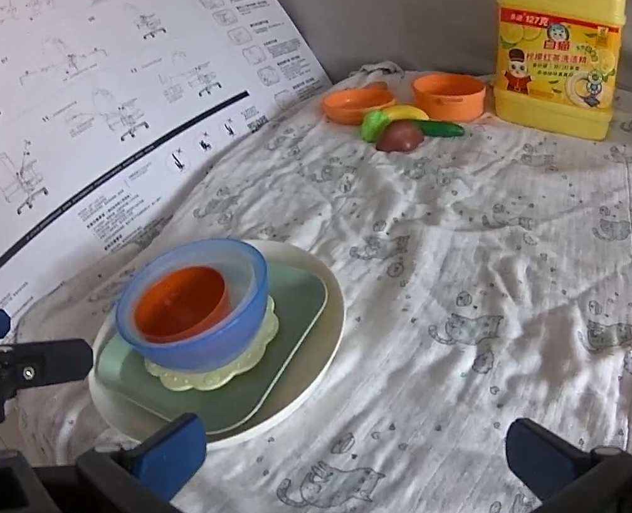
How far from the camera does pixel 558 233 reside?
1.148 feet

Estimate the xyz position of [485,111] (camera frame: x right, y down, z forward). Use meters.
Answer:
(0.209, -0.188, 0.543)

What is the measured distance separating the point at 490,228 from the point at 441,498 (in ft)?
0.76

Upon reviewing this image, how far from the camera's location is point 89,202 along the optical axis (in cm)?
46.4

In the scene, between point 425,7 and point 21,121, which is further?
point 425,7

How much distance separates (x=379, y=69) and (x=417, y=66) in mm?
66

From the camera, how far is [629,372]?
0.23 metres

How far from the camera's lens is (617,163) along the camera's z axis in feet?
1.35

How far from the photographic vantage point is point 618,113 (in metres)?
0.48

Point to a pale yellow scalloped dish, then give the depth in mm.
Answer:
(204, 378), 272 mm

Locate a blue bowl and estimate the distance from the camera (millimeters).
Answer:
(210,347), 254 millimeters

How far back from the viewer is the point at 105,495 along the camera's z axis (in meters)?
0.07

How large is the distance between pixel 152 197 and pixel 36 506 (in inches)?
18.92

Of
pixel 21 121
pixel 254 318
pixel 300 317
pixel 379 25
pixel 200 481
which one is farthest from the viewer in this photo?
pixel 379 25

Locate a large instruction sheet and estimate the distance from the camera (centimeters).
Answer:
[22,103], 44.3 centimeters

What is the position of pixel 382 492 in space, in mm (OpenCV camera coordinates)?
(32, 118, 210)

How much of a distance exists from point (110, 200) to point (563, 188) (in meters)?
0.47

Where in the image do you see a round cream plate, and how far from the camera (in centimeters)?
(317, 328), 28.5 centimeters

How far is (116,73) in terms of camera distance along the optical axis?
52.4cm

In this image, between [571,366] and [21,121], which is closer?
[571,366]

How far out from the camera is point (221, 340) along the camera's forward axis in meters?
0.26

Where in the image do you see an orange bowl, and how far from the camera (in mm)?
(179, 303), 296 mm

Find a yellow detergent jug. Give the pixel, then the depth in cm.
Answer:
(557, 40), 42.0 cm
